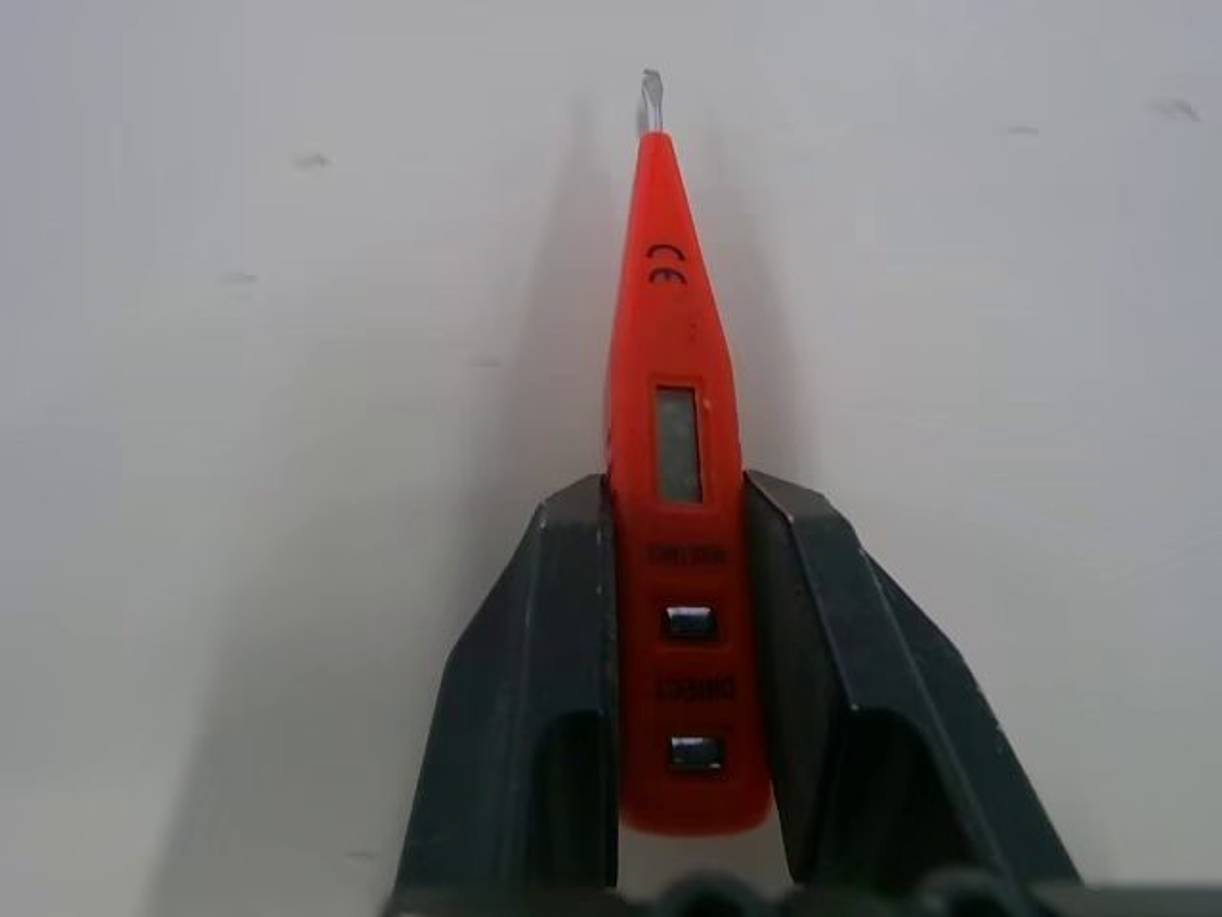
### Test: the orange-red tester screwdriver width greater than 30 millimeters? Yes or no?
no

